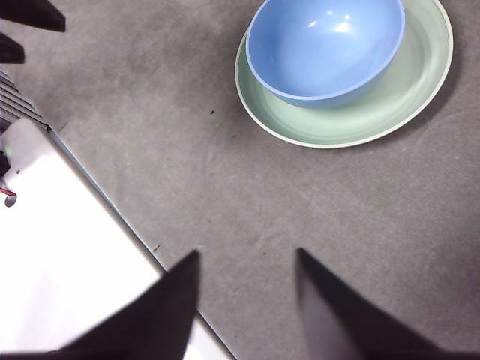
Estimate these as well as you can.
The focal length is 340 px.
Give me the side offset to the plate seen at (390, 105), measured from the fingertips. 12.8 centimetres right.
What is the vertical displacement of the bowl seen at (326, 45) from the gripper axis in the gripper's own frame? 7.4 centimetres up.
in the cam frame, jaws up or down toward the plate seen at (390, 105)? Up.
